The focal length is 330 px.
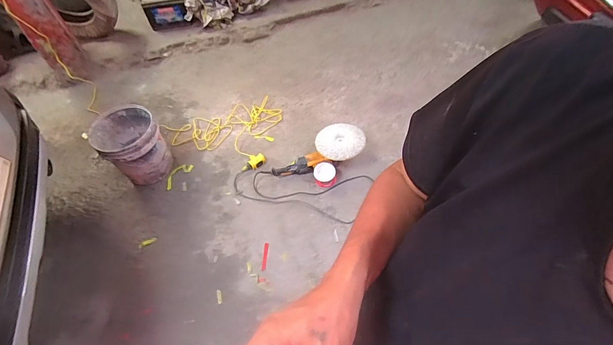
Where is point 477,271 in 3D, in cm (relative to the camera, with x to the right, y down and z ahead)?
(13.1, 7.6, 25.2)

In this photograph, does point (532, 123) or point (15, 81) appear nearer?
point (532, 123)

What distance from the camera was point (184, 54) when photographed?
2.218 m

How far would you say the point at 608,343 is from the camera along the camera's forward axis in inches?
7.18

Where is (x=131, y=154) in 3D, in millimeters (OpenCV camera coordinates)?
(-800, -82, 1501)

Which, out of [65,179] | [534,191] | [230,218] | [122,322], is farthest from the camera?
[65,179]

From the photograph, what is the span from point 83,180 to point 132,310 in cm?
80.9

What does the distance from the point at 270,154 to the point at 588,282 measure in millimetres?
1632

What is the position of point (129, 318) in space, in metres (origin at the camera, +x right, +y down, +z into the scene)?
(-0.719, 0.591, 1.338)

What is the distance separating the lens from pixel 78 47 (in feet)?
6.839

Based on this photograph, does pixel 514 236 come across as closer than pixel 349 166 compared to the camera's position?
Yes

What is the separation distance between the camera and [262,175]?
166.0 centimetres

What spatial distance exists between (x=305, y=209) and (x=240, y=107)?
788 mm

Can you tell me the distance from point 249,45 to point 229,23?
0.247 metres

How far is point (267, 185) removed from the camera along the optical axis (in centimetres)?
166.2

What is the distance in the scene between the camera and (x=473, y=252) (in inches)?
10.11

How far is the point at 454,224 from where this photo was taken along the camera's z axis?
276 millimetres

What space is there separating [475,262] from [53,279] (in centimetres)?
179.6

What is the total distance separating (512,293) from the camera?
22.8 centimetres

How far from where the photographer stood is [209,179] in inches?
67.69

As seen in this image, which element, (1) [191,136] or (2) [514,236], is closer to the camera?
(2) [514,236]

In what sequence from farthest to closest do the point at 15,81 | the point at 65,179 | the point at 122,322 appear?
the point at 15,81 → the point at 65,179 → the point at 122,322

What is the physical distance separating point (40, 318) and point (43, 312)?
0.025 metres
